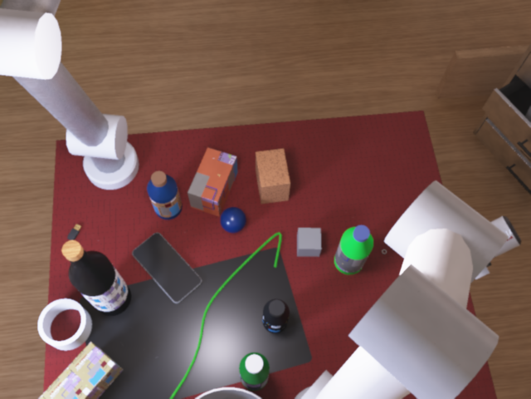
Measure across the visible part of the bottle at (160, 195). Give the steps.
True size: about 5.9 cm
Edge pixels: (150, 199), (177, 190)
Size in pixels = sqrt((177 - 150)^2 + (199 - 190)^2) = 28 px
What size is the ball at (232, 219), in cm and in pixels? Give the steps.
True size: about 5.5 cm
Edge pixels: (220, 219), (246, 219)
Size in pixels = 246 - 220 = 26 px
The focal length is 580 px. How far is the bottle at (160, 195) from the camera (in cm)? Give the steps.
Distance from the camera = focal length * true size / size in pixels = 580 * 5.9 / 28 = 122.2 cm
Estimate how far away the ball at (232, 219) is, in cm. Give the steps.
Distance from the camera = focal length * true size / size in pixels = 580 * 5.5 / 26 = 122.7 cm
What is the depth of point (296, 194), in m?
1.316
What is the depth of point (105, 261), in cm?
103.6
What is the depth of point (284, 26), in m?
2.498
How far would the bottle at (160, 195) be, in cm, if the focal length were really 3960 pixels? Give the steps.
Distance from the camera = focal length * true size / size in pixels = 3960 * 5.9 / 28 = 834.4 cm
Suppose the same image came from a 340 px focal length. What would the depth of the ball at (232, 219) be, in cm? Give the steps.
Distance from the camera = focal length * true size / size in pixels = 340 * 5.5 / 26 = 71.9 cm
